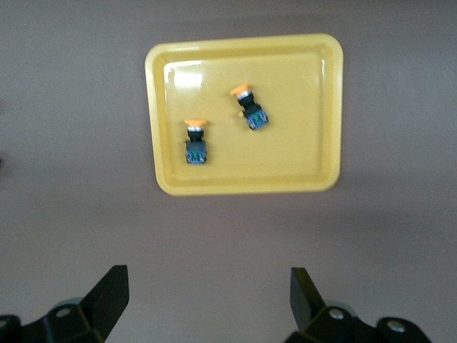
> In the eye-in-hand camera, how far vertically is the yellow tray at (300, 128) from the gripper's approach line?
Up 9.9 centimeters.
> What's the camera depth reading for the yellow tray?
50.8 centimeters.
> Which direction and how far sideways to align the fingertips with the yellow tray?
Right 14.3 centimeters.
